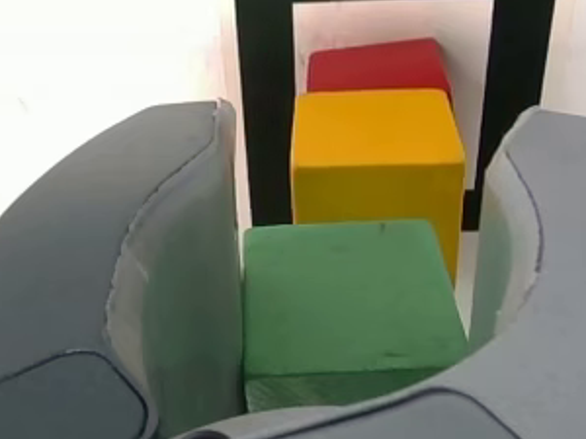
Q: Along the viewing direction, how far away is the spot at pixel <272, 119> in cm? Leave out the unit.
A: 26.0
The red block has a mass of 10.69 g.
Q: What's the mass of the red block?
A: 10.69 g
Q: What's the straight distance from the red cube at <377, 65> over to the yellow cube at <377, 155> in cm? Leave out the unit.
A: 5.8
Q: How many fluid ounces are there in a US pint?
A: There are 16 US fluid ounces in a US pint.
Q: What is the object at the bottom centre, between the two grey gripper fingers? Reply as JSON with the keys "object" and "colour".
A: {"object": "block", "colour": "green"}
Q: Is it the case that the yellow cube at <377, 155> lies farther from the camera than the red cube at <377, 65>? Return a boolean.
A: false
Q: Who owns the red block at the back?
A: The photo doesn't show who owns the red block.
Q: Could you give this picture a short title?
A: Gripper Over Three Colourful Blocks
